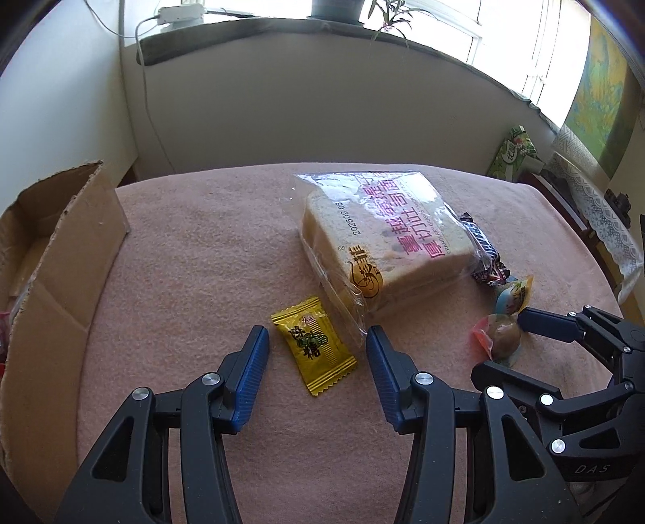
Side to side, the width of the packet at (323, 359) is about 2.3 cm.
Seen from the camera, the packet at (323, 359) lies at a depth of 11.5 cm.
